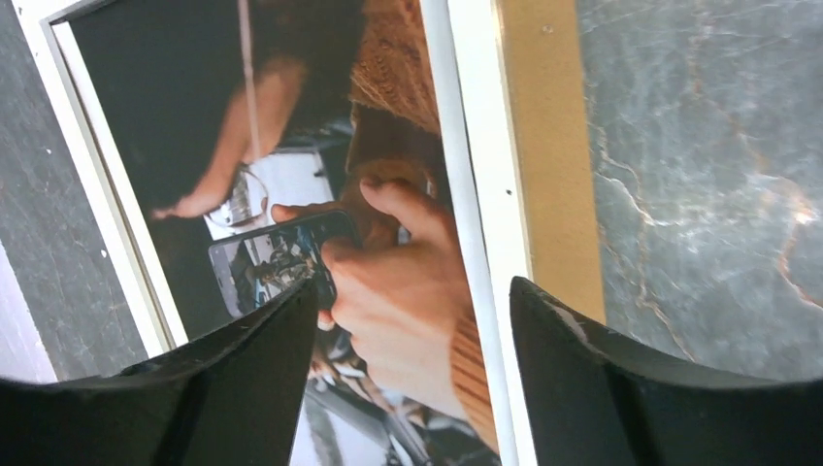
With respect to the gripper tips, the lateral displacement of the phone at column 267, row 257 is 4.3 inches to the left.
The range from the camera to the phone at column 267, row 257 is 12.2 inches.
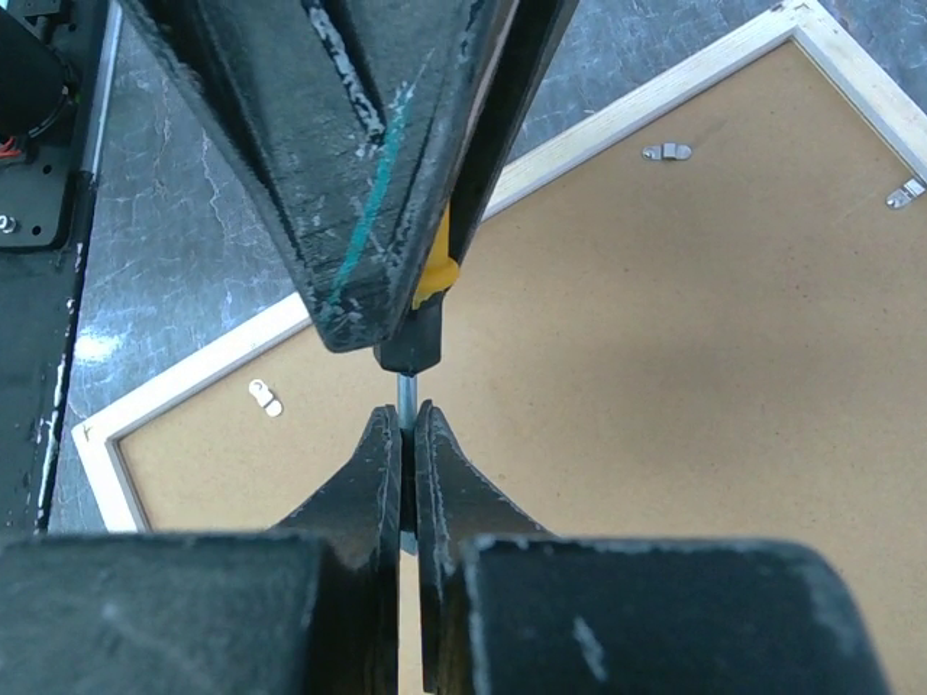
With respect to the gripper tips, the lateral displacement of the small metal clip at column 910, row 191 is 8.9 inches to the right.
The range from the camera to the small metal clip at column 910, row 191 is 11.1 inches.
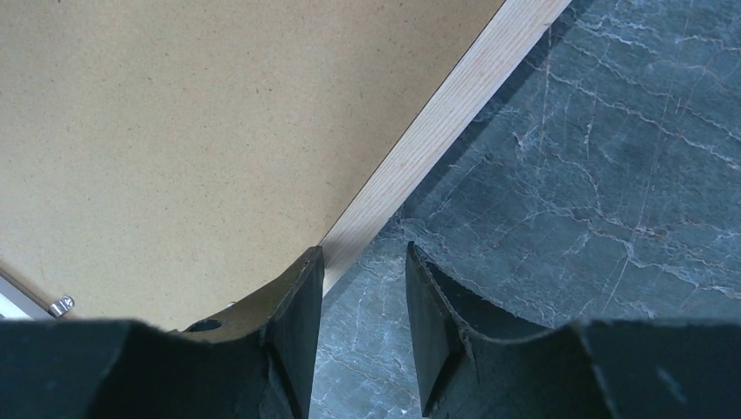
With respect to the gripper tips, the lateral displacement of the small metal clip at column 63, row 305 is 6.8 inches to the left.
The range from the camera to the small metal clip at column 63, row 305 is 8.5 inches.
